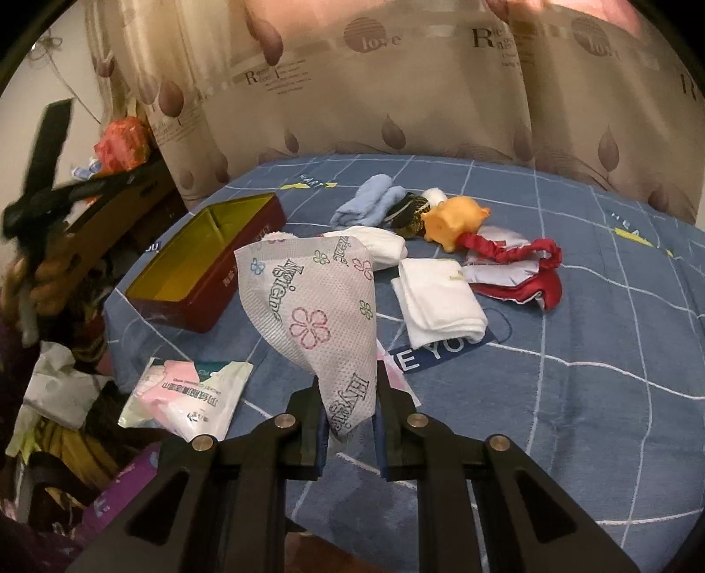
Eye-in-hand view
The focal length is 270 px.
> the camera and point (399, 322) more than 100 mm apart?
(A) Yes (B) No
(A) Yes
> the camera and point (165, 380) more than 98 mm apart?
(A) No (B) Yes
(B) Yes
> the camera and point (364, 332) more than 40 mm apart?
(A) No (B) Yes
(B) Yes
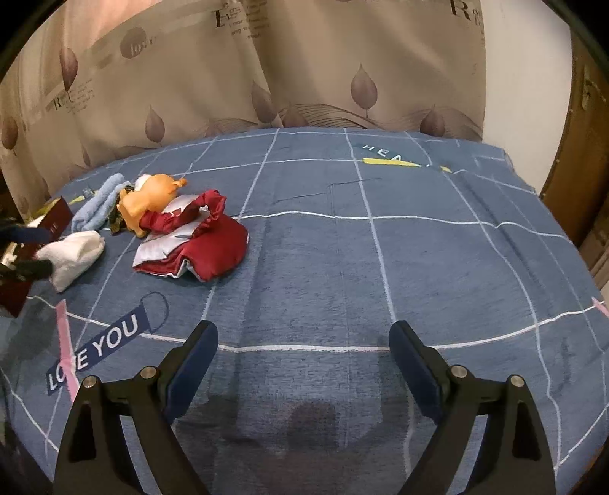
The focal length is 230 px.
> the camera and point (140, 376) more than 24 mm apart?
(A) No (B) Yes
(B) Yes
> the camera and point (167, 240) more than 100 mm apart?
(A) Yes (B) No
(A) Yes
> the camera and point (404, 236) more than 400 mm apart?
(A) No (B) Yes
(A) No
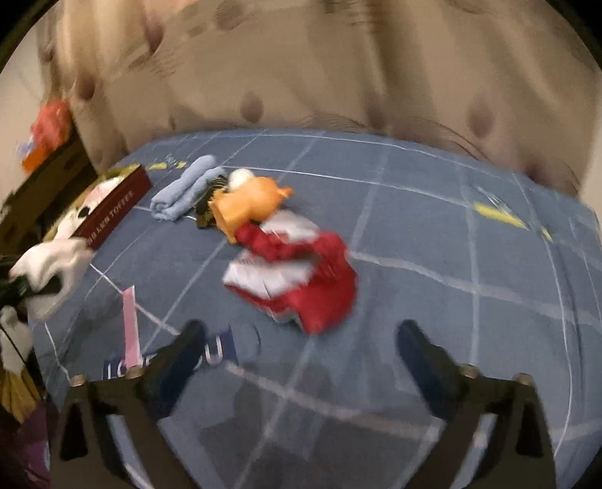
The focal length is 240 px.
> the camera and point (421, 410) more than 52 mm apart?
(A) No (B) Yes
(B) Yes
> the camera and point (341, 86) more than 530 mm apart?
(A) Yes (B) No
(B) No
> the camera and point (207, 317) more than 74 mm apart?
(A) No (B) Yes
(B) Yes
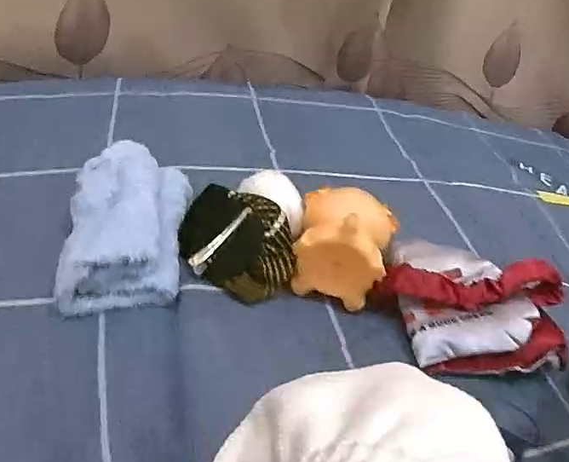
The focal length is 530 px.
> the camera and point (254, 332) more than 440 mm apart?
(A) No (B) Yes
(A) No
> the camera and point (399, 358) more than 580 mm apart?
(A) Yes (B) No
(B) No
> the camera and point (354, 226) more than 500 mm apart?
(A) Yes (B) No
(B) No
